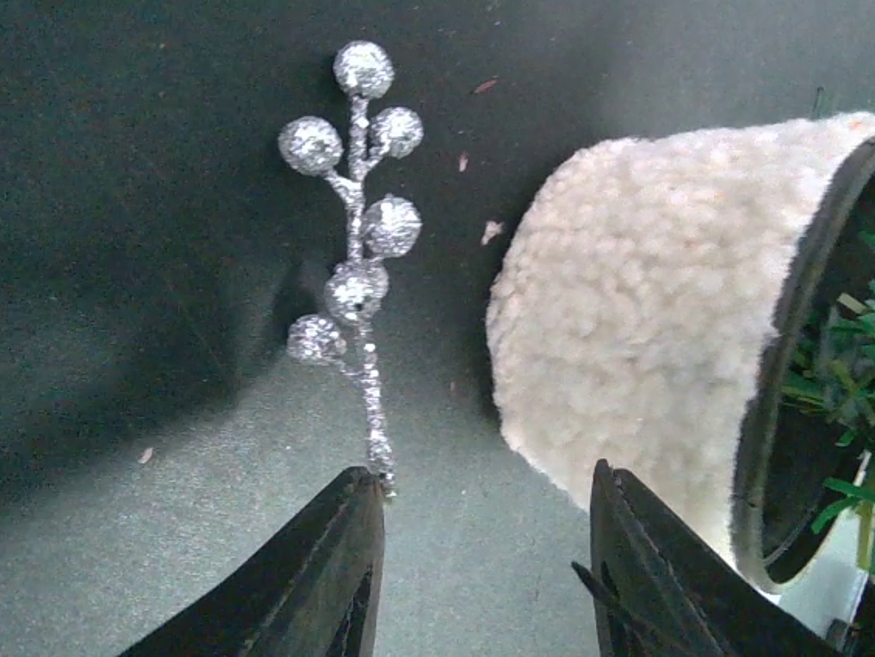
the tiny silver berry sprig horizontal side vs hand	Left.
